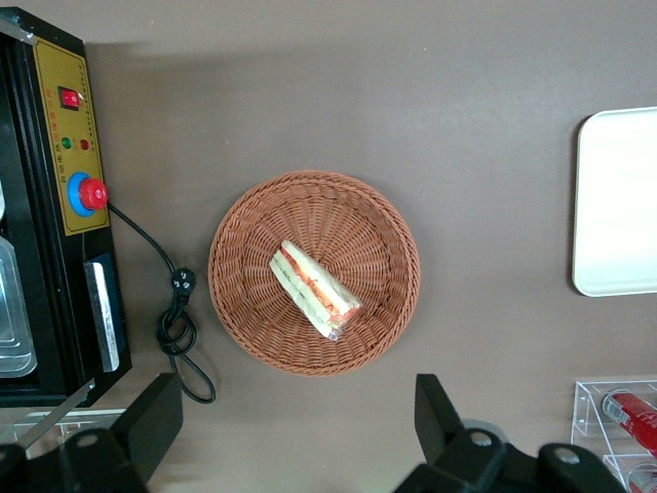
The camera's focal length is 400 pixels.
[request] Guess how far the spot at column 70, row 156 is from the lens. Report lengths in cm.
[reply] 50.3 cm.
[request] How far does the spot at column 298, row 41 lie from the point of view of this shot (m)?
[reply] 0.541 m.
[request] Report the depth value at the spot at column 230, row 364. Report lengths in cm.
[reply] 63.9 cm.
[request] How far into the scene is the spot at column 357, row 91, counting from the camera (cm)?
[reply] 55.2 cm.
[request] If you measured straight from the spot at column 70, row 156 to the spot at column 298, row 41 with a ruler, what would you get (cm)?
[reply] 33.4 cm.
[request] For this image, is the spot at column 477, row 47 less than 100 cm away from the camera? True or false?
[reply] True.
